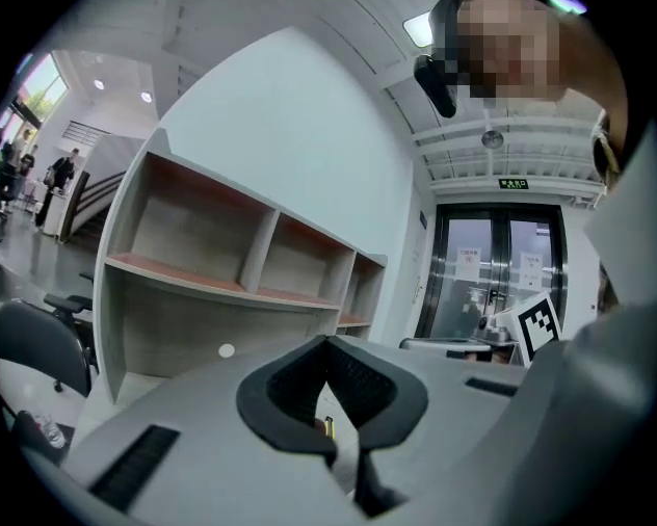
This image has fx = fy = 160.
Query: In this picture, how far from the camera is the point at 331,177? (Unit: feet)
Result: Roughly 2.0 ft
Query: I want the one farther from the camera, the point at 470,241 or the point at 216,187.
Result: The point at 470,241
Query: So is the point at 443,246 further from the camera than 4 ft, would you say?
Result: Yes
